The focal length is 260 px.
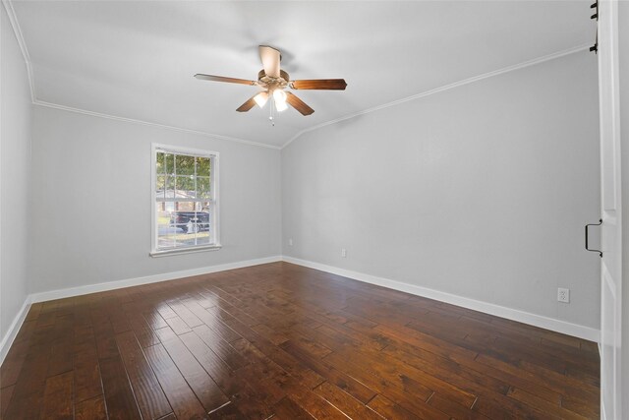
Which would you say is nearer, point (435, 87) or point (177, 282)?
point (435, 87)

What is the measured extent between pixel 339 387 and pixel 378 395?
245 mm

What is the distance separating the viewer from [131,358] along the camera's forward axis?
78.0 inches

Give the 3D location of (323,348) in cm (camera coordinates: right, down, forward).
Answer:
(8, 113, 211)

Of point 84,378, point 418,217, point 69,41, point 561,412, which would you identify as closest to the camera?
point 561,412

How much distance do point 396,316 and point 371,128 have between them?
8.44 feet

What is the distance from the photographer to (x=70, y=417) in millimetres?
1430

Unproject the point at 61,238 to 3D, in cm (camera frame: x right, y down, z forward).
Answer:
(-321, 36, 330)

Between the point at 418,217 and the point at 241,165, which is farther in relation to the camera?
the point at 241,165

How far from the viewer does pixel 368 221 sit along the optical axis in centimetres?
391

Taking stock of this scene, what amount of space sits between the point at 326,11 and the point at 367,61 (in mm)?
795

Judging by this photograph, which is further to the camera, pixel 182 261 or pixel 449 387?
pixel 182 261

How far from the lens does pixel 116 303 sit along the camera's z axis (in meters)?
3.10

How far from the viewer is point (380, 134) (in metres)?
3.72

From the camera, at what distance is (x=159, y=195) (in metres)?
4.11

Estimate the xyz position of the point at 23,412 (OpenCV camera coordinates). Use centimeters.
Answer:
(-163, 114, 146)

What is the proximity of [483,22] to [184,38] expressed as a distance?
2443 millimetres

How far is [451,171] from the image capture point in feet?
9.98

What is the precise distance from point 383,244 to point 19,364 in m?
3.68

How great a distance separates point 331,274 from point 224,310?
1.93m

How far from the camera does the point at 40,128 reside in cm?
319

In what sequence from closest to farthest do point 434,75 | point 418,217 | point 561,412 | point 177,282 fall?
point 561,412 → point 434,75 → point 418,217 → point 177,282

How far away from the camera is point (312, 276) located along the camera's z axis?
4.23 metres
